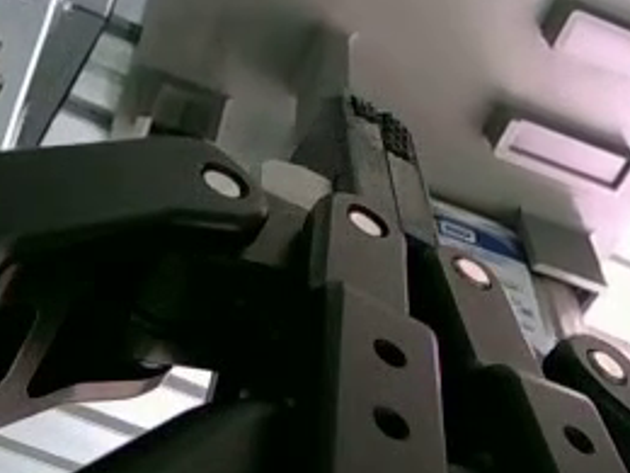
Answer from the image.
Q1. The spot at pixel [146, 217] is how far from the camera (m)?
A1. 0.104 meters.

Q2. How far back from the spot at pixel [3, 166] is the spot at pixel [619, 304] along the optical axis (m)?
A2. 0.345 meters.

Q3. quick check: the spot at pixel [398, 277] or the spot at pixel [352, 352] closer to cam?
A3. The spot at pixel [352, 352].

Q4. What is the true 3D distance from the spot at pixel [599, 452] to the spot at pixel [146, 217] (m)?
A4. 0.053 meters.

